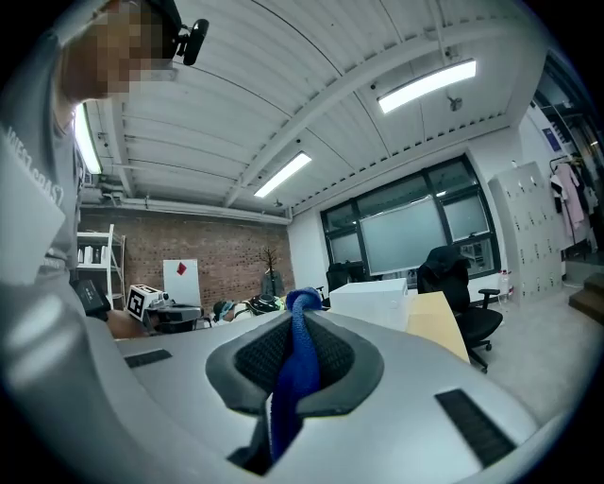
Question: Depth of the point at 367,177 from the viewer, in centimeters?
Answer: I'd estimate 266.6 centimeters.

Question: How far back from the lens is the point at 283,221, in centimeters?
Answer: I'd estimate 403.4 centimeters.

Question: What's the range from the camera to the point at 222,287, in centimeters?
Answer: 276.3 centimeters.

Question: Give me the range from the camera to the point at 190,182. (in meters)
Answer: 2.188 meters, roughly.

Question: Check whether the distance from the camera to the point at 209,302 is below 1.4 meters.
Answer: Nope.

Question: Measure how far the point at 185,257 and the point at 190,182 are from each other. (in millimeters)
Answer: 1443 millimeters or so.

